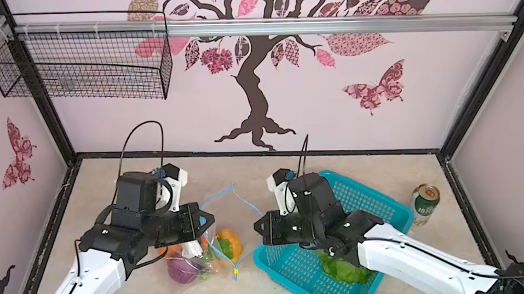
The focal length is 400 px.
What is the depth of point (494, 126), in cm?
109.9
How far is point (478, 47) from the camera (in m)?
1.040
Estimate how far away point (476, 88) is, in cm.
108.1
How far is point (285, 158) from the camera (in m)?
1.233
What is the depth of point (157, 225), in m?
0.670
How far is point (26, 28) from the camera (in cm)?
92.2
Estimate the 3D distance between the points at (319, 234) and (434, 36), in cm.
67.6
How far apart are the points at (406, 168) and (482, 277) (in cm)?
77.6
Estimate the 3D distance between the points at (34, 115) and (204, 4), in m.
0.561
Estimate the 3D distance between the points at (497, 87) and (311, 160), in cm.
52.7
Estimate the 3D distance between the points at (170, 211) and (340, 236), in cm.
29.2
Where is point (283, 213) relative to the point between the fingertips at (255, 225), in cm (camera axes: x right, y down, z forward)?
5.1, -3.2, -8.4
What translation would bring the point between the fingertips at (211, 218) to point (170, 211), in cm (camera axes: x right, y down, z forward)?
-6.3, -1.9, -10.8
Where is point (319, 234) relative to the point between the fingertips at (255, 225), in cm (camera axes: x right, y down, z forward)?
9.8, -0.4, -19.6
